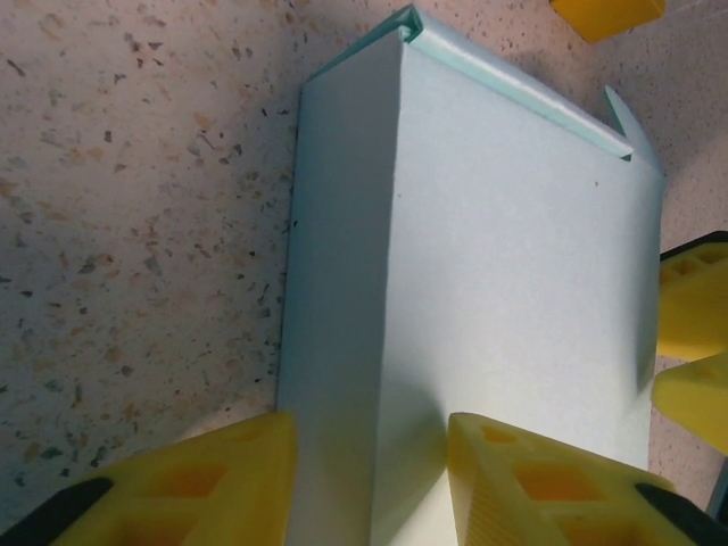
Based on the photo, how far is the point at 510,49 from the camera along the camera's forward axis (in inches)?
6.81

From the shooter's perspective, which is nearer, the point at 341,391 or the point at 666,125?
the point at 341,391

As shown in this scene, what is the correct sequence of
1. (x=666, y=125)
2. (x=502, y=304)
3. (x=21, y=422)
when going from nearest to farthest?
1. (x=21, y=422)
2. (x=502, y=304)
3. (x=666, y=125)

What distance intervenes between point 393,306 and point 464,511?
3.9cm

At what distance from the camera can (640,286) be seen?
15.4 cm

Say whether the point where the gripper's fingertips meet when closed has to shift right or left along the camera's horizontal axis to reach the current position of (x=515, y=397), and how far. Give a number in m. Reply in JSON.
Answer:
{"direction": "right", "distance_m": 0.036}

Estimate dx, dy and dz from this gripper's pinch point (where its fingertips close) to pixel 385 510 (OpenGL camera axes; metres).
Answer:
(0.003, -0.011, 0.010)

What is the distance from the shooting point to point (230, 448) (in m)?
0.07

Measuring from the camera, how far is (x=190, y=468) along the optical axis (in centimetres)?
7.0

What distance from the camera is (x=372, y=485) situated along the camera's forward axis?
0.269ft

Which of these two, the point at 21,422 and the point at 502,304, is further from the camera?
the point at 502,304

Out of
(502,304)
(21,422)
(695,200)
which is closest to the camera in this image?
(21,422)

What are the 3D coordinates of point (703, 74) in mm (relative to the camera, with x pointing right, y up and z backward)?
(249, 145, -322)

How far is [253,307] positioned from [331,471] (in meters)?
0.04

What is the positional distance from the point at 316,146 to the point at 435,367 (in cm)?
5.7

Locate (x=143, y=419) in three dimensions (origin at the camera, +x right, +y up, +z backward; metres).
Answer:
(-0.047, -0.031, -0.094)

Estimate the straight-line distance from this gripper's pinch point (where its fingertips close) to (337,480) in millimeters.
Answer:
11

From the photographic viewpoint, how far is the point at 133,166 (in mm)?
92

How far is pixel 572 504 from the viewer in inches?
2.26

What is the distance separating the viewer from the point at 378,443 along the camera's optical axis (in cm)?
8.2

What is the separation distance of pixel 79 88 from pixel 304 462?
0.09 metres

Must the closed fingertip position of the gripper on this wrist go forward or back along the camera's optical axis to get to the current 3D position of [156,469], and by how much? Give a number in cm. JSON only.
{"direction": "back", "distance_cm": 2.6}

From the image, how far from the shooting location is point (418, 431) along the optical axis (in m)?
0.09

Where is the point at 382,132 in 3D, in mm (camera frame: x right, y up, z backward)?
(4, 27, -86)

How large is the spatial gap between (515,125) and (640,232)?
0.08 metres

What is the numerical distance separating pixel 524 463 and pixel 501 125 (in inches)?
2.81
